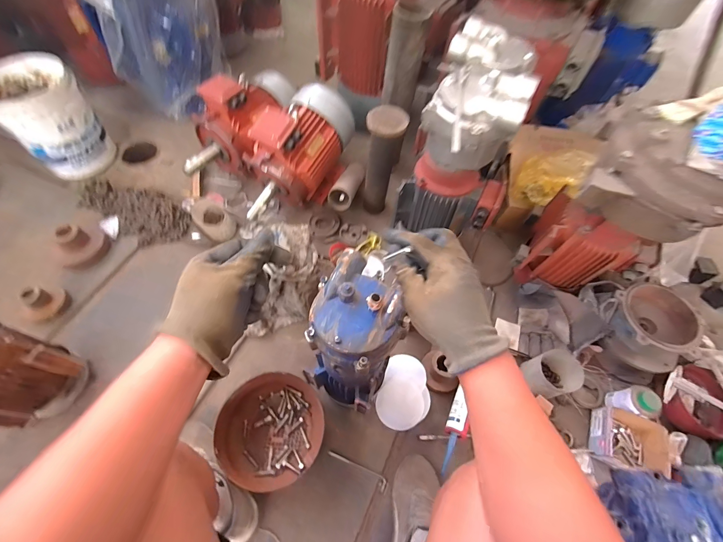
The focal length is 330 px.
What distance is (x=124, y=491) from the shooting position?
29.7cm

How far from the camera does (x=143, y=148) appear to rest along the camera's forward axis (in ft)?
4.51

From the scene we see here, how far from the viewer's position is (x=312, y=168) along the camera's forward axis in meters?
1.15

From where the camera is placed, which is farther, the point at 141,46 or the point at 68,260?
the point at 141,46

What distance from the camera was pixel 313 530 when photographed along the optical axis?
31.43 inches

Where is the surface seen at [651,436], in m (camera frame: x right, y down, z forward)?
(0.809, 0.462, 0.918)

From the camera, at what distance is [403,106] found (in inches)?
44.67

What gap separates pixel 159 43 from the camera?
3.991 ft

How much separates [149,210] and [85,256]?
24.5 cm

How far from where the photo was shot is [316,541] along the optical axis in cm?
78.7

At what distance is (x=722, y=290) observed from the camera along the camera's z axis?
1.25m

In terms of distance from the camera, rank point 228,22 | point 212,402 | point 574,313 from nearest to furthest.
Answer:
1. point 212,402
2. point 574,313
3. point 228,22

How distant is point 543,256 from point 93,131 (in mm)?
1667

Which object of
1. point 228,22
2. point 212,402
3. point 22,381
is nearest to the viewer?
point 22,381

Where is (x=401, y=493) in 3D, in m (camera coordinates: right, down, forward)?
(0.093, 0.515, 0.761)

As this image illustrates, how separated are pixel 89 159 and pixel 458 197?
1400 mm

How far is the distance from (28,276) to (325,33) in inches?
54.77

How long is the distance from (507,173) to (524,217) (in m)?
0.21

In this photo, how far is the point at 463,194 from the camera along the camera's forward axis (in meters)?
0.93

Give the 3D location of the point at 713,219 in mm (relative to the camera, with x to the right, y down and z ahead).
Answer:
(679, -99, 635)

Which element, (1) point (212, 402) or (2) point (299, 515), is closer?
(2) point (299, 515)

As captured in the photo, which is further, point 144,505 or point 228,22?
point 228,22

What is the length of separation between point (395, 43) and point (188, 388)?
109.6cm
